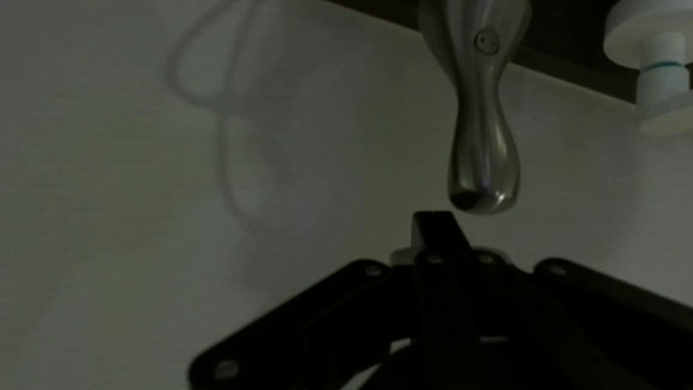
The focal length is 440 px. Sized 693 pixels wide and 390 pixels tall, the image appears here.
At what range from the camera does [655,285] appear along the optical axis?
33.3 cm

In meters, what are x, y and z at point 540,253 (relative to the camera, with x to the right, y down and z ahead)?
(0.143, 0.043, 0.318)

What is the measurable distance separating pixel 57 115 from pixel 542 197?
1.058 feet

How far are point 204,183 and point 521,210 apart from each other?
221mm

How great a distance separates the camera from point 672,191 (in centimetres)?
33.8

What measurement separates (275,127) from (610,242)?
0.860 feet

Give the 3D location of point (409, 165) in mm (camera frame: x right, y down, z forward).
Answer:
(43, -20, 300)

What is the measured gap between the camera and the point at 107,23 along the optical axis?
0.274 m

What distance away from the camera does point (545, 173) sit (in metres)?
0.321

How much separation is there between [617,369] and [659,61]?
225mm

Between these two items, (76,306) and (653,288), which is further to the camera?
(653,288)

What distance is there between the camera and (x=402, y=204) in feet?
0.979

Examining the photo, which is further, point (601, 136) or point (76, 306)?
point (601, 136)

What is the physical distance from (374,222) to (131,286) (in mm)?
153

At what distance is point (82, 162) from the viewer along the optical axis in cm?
26.3

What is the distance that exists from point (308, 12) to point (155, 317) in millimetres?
216

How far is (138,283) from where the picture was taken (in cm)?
26.4

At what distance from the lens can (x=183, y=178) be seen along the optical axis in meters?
0.274

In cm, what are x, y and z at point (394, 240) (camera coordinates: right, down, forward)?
(3.3, 3.1, 29.7)

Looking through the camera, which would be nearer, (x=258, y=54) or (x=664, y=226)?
(x=258, y=54)

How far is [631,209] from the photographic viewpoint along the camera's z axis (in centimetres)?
33.2
